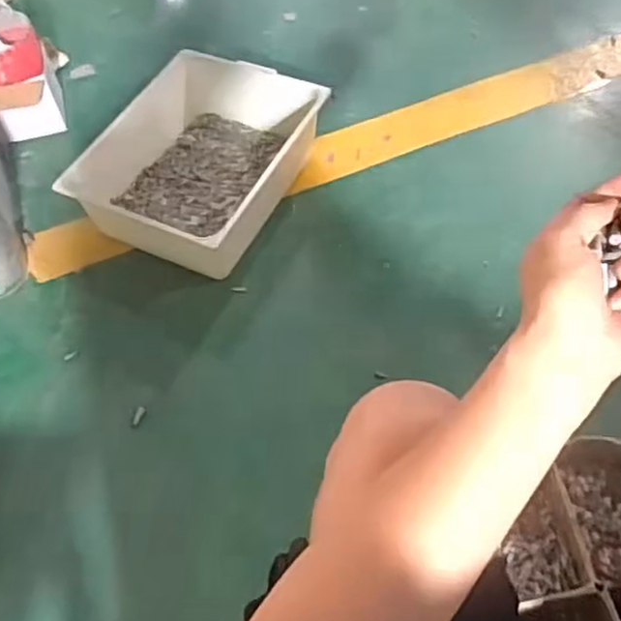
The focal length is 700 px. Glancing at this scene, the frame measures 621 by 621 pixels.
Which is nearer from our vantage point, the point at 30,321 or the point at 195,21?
the point at 30,321

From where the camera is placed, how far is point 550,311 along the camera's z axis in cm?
35.3

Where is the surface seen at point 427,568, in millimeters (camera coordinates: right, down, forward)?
(54, 120, 333)

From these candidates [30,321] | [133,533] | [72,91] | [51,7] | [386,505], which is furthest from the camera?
[51,7]

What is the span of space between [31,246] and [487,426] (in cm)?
91.5

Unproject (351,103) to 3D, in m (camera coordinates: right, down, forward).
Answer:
(0.075, -0.382, 1.274)

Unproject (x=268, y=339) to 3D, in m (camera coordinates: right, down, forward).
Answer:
(-0.060, 0.038, 0.984)

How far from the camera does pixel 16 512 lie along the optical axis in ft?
2.791

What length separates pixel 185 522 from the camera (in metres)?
0.847

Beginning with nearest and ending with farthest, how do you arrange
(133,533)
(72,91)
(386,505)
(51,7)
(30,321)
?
(386,505) → (133,533) → (30,321) → (72,91) → (51,7)

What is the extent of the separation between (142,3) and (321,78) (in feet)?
1.499

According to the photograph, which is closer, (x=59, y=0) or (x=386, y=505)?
(x=386, y=505)

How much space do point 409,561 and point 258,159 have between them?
0.916m

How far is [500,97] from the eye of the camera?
1198 millimetres

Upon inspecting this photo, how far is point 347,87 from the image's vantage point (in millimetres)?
1291

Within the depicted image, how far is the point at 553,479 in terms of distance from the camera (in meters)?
0.745

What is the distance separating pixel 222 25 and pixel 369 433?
123.8 centimetres

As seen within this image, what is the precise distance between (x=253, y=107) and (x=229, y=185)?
15.5 centimetres

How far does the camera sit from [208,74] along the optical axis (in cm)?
117.2

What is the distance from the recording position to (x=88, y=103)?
1278 millimetres

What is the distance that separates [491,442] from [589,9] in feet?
4.749

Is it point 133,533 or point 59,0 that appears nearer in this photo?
point 133,533

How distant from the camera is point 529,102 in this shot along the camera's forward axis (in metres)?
1.183
